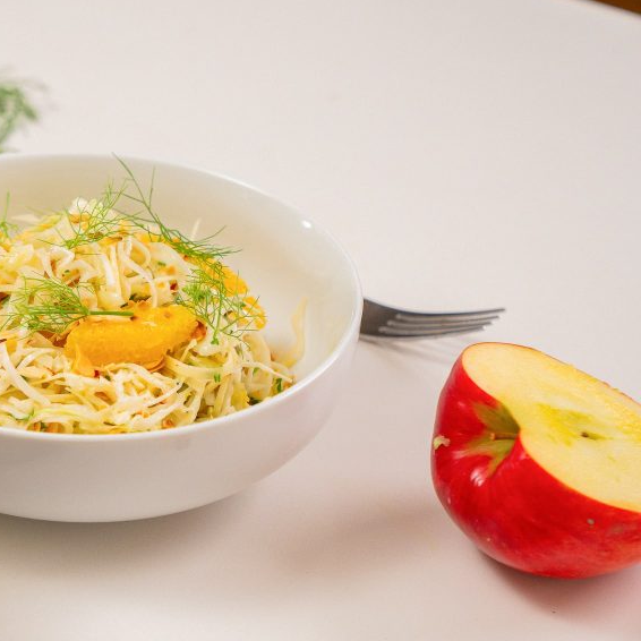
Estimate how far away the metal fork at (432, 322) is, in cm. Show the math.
Opposite edges: (362, 308), (499, 318)
Actual span: about 4.7 cm
Apparent span = sqrt((499 - 362)^2 + (318 - 308)^2) = 137 px
Focal length: about 2530 px
Depth = focal length * actual span / apparent span = 2530 * 4.7 / 137 = 86.8 cm
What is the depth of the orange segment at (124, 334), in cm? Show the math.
Opposite edges: (63, 347), (197, 333)
Actual span: about 4.3 cm
Apparent span = sqrt((197 - 63)^2 + (347 - 333)^2) = 135 px
Depth = focal length * actual span / apparent span = 2530 * 4.3 / 135 = 80.6 cm
